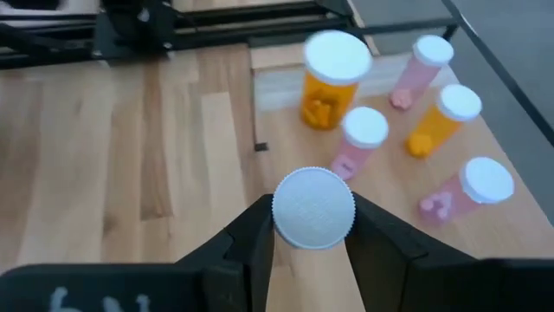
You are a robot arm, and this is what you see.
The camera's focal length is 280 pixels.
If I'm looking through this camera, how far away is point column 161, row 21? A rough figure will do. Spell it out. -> forty-six centimetres
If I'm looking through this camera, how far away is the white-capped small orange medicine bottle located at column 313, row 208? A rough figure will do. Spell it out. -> nine centimetres
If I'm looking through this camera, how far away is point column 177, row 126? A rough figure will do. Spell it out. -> forty-one centimetres
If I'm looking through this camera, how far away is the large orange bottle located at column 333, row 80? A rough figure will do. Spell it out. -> eighteen centimetres
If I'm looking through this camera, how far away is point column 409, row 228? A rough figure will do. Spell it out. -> seven centimetres
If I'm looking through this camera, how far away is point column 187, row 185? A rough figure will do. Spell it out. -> thirty-seven centimetres
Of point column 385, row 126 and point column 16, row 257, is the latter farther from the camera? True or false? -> true
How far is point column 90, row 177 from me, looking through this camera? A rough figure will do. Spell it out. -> thirty-six centimetres
